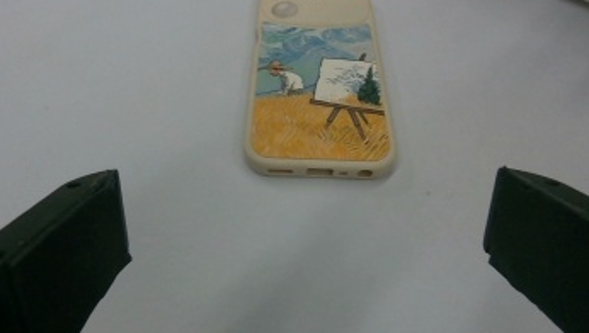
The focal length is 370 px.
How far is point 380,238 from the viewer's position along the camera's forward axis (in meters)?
0.179

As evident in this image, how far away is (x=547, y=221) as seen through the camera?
2.62 inches

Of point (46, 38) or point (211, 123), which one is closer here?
point (211, 123)

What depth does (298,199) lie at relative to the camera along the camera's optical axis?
18.8 cm

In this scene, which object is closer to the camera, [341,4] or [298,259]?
[298,259]

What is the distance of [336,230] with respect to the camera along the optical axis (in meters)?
0.180

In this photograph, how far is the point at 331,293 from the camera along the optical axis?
16.4 cm

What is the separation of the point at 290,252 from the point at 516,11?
257mm

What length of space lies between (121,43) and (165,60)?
0.038 meters

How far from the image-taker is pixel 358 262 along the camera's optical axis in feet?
0.565

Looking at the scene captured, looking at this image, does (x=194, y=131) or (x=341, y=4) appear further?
(x=341, y=4)

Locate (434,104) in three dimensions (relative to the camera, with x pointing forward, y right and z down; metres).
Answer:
(0.228, 0.085, -0.038)

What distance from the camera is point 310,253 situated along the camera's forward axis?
17.3 centimetres

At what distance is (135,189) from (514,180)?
0.553 ft

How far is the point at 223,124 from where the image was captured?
213mm

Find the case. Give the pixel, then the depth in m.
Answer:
(319, 89), 0.215 m

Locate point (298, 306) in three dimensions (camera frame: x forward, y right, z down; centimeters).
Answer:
(16.0, 0.2, 6.0)

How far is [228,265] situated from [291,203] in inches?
1.71
